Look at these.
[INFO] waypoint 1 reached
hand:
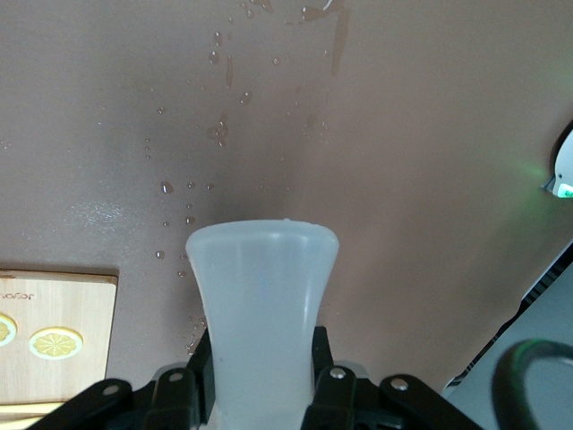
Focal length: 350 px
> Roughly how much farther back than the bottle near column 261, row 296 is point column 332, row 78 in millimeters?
Point column 332, row 78 is farther by 233 millimetres.
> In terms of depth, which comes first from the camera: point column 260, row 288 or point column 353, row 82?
Pretty sure it's point column 260, row 288.
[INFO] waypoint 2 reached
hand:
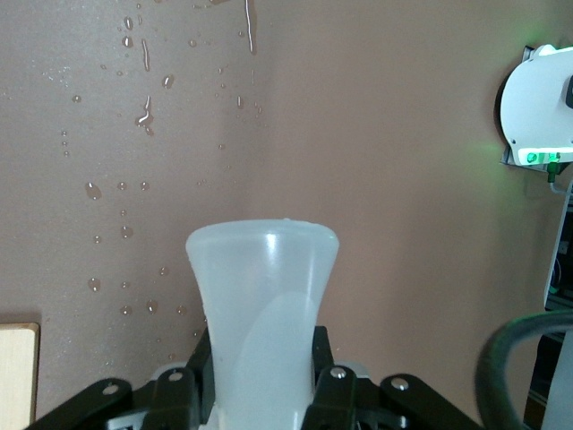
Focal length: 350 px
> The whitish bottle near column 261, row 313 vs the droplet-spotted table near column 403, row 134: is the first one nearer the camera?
Yep.
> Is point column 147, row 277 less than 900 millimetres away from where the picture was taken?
Yep.
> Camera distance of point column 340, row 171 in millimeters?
449 millimetres or so.
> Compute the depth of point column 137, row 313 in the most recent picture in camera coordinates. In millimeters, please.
377 millimetres or so.
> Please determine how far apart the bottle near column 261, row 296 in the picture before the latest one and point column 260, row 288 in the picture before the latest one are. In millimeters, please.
3 millimetres
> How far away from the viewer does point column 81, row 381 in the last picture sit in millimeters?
Somewhere near 367 millimetres.
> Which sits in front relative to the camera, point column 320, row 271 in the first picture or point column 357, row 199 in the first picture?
Point column 320, row 271 in the first picture is in front.
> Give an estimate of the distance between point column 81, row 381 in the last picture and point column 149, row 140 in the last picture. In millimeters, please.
About 266 millimetres, straight-line.
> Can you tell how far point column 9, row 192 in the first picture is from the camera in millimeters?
Around 346 millimetres.
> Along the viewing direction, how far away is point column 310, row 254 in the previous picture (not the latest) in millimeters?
149 millimetres, roughly.
